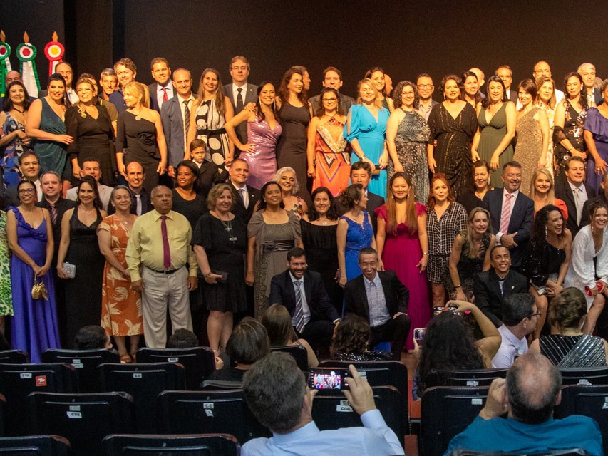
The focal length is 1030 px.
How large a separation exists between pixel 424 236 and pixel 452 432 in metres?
3.84

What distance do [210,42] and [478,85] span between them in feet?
12.7

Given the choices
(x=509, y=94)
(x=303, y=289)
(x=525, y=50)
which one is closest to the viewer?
(x=303, y=289)

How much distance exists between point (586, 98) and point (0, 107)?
4947mm

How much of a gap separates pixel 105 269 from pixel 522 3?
5944 millimetres

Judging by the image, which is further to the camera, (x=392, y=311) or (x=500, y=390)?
(x=392, y=311)

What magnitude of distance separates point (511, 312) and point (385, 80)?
4.09 meters

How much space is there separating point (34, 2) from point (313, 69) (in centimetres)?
293

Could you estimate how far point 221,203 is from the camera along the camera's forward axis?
24.2 feet

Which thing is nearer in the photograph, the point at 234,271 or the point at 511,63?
the point at 234,271

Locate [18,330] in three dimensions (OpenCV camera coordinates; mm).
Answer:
(-2006, 729, 7578)

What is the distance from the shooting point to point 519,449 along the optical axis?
3130 millimetres

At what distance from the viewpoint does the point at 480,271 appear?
722 cm

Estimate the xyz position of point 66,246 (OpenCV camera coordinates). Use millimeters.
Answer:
(-1683, 134, 7613)

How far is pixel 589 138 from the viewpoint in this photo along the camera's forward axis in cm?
829

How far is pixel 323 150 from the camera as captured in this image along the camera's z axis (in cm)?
843

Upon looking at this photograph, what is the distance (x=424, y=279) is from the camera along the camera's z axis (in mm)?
7704

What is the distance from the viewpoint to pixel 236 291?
7.52m

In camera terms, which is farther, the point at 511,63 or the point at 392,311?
the point at 511,63

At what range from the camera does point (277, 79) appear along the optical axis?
11.4 m

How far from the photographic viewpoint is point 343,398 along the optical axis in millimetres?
3982

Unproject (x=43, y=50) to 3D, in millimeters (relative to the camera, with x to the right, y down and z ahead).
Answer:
(-2605, -1788, 10727)

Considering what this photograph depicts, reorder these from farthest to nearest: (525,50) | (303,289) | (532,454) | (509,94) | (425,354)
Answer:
(525,50), (509,94), (303,289), (425,354), (532,454)
